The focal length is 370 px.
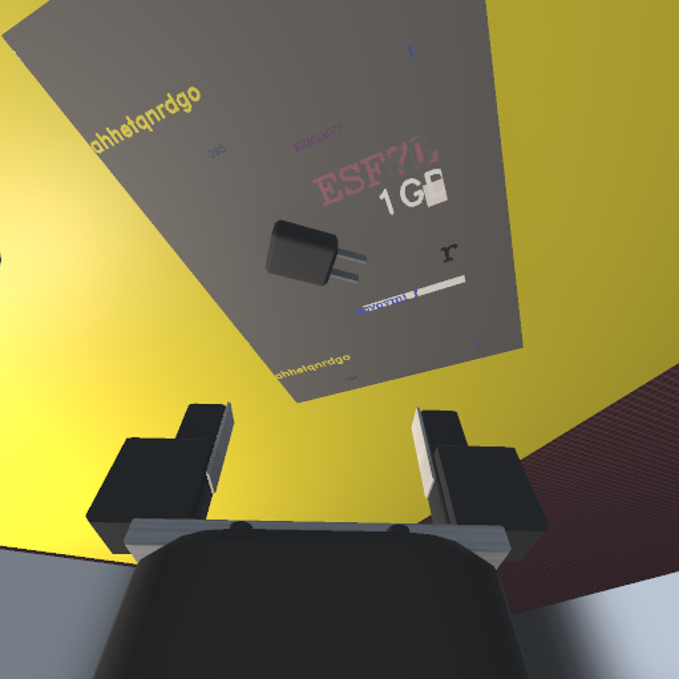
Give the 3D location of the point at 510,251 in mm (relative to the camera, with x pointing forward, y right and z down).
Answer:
(200, 91, -47)

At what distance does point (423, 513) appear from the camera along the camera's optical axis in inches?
19.65

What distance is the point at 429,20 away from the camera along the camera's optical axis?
133 millimetres

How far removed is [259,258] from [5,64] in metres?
0.136

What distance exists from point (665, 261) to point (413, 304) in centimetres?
15.6

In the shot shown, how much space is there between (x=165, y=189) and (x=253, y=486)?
0.369m

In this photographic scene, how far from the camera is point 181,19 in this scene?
13.3cm

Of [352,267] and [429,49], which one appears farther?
[352,267]

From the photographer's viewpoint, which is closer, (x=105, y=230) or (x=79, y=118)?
(x=79, y=118)

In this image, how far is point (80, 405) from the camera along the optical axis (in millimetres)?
338

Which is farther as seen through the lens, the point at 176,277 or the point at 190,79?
the point at 176,277

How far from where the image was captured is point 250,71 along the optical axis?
14.4cm

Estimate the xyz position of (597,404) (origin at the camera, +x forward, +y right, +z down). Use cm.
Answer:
(33.0, 22.5, 5.7)

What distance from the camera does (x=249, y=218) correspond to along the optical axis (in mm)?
187

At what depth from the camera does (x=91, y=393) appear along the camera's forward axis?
325 mm

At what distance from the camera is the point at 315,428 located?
1.182 ft
